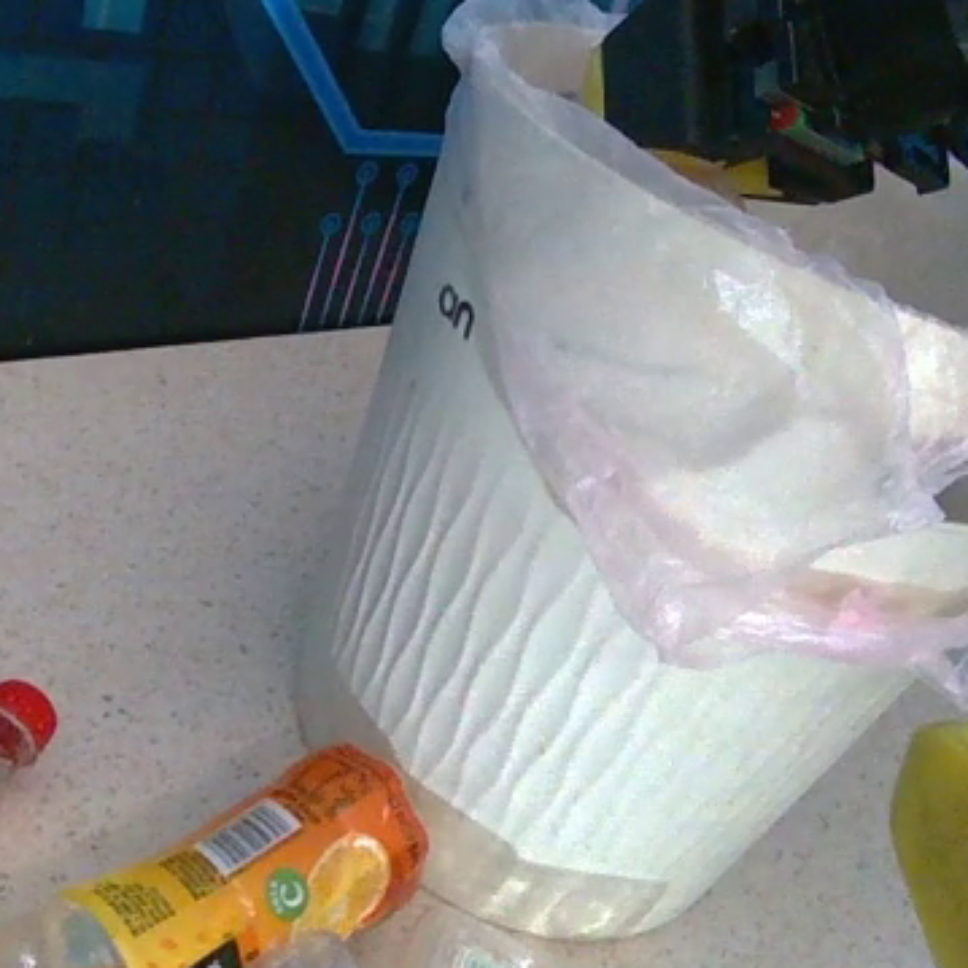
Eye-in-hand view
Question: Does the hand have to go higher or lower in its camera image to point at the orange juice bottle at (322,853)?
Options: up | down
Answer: down

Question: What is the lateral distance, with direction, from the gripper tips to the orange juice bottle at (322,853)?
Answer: left 1.8 centimetres

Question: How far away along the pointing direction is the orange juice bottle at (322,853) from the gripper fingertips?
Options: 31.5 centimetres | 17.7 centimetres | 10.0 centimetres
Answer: 17.7 centimetres

